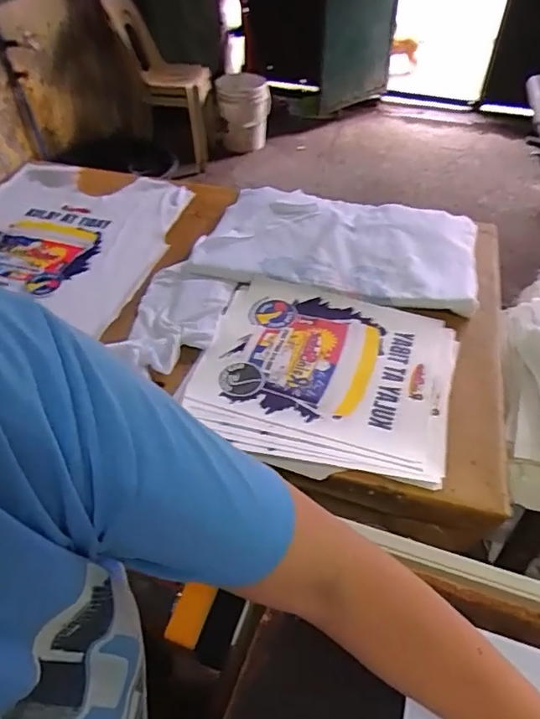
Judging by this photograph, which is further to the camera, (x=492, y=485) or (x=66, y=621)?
(x=492, y=485)

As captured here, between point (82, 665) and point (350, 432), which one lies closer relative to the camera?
point (82, 665)

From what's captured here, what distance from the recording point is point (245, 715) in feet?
1.36

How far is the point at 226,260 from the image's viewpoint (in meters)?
1.08

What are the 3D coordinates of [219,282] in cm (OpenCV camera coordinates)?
(-9.9, -14.9, 102.8)

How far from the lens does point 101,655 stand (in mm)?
259

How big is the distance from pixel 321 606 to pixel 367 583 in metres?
0.03

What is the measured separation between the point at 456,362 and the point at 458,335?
0.297ft

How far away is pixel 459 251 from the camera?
3.621ft

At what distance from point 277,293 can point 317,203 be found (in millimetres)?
326

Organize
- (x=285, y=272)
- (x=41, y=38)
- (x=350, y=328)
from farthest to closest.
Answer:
1. (x=41, y=38)
2. (x=285, y=272)
3. (x=350, y=328)

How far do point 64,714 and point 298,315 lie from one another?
77.4 centimetres

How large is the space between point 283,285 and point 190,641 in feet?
2.17

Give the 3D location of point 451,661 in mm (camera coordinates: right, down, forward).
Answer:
(106, 177, 309)

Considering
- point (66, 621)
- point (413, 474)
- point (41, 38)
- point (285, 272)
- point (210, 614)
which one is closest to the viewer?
point (66, 621)

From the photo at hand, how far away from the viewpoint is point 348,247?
3.678 ft

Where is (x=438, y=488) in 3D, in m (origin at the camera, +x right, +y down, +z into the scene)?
(0.229, 0.174, 0.715)

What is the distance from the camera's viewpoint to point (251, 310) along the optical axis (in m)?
0.98

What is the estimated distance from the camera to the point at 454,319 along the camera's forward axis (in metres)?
0.96

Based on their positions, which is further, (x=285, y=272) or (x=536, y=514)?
(x=285, y=272)

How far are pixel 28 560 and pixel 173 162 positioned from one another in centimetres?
258.9

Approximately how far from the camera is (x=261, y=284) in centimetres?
101.2

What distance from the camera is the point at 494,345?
88.4cm
